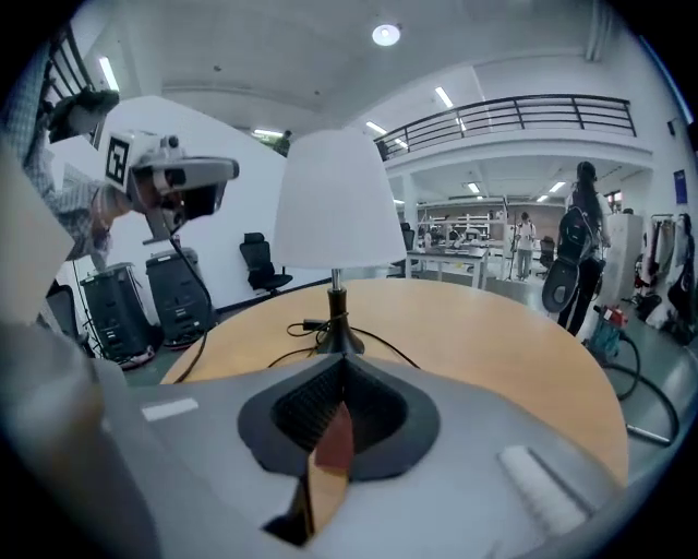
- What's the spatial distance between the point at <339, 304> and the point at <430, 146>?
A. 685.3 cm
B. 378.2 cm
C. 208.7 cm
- B. 378.2 cm
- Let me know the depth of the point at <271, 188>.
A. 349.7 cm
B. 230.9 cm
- B. 230.9 cm
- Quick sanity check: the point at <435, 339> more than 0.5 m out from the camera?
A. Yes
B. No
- B. No
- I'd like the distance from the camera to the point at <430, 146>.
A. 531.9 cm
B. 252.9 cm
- B. 252.9 cm
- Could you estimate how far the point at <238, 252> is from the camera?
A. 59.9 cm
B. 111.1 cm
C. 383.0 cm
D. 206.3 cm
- D. 206.3 cm
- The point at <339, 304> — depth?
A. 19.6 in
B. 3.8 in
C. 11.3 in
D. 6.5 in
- C. 11.3 in
